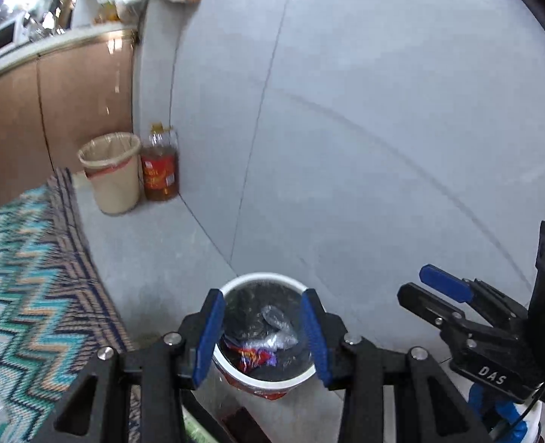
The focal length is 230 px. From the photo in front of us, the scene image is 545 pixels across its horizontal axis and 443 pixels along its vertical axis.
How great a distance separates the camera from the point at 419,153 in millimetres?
252

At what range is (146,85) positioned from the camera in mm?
707

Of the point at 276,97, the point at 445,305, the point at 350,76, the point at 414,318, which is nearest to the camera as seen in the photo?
the point at 445,305

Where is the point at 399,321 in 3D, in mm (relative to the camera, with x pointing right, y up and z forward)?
(233, -178, 347)

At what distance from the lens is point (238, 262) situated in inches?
29.67

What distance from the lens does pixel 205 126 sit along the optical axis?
659mm

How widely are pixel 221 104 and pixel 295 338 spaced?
0.637 metres

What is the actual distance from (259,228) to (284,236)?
0.310 feet

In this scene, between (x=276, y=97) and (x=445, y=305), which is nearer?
(x=445, y=305)

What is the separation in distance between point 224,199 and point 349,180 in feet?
1.438

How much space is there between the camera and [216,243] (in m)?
0.854

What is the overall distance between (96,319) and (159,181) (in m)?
0.851

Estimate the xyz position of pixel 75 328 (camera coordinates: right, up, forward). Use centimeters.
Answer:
(-18.4, -9.8, 14.0)

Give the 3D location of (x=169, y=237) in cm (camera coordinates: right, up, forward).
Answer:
(-40.2, -5.9, 84.5)

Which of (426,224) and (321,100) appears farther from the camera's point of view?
(321,100)

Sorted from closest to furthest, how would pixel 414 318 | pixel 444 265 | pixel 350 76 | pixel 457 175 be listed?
pixel 457 175 → pixel 444 265 → pixel 350 76 → pixel 414 318

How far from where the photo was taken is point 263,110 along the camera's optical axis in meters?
0.451

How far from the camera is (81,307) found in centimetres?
15.7

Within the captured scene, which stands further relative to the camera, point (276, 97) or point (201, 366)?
point (276, 97)

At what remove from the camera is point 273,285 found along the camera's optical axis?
1.663 feet

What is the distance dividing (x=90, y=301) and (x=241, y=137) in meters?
0.479

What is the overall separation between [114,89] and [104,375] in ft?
3.772

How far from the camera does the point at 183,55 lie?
2.091ft
